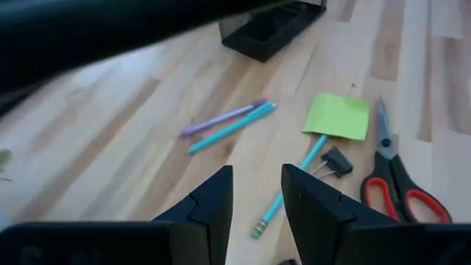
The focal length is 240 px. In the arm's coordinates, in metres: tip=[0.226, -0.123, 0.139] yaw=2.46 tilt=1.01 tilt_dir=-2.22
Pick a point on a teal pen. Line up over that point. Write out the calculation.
Teal pen: at (234, 128)
Where the gripper would land: (257, 252)
Gap right in the image ~ -0.024 m
Gap up in the image ~ 0.156 m
Image right, in the arm's axes = (cos(yaw), sin(yaw)) = (cos(2.46), sin(2.46)) = (-0.777, 0.630)
Image up, in the arm's axes = (-sin(yaw), cos(yaw)) = (-0.630, -0.777)
Move = gap right * image right + gap up * image up = -0.024 * (-0.777, 0.630) + 0.156 * (-0.630, -0.777) = (-0.080, -0.136) m
New position = tip + move = (0.226, -0.123) + (-0.080, -0.136) = (0.146, -0.259) m
Distance to move = sqrt((-0.080)**2 + (-0.136)**2) = 0.158 m
Lined up to begin with (within 0.02 m)? 0.158 >= 0.02, so no
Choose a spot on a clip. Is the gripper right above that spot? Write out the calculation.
Clip: at (335, 161)
Where the gripper would land: (257, 252)
Gap right in the image ~ 0.095 m
Gap up in the image ~ 0.092 m
Image right, in the arm's axes = (cos(yaw), sin(yaw)) = (cos(2.46), sin(2.46)) = (-0.777, 0.630)
Image up, in the arm's axes = (-sin(yaw), cos(yaw)) = (-0.630, -0.777)
Move = gap right * image right + gap up * image up = 0.095 * (-0.777, 0.630) + 0.092 * (-0.630, -0.777) = (-0.132, -0.012) m
New position = tip + move = (0.226, -0.123) + (-0.132, -0.012) = (0.094, -0.135) m
Distance to move = sqrt((-0.132)**2 + (-0.012)**2) = 0.133 m
Lined up (within 0.02 m)? 0.133 >= 0.02, so no
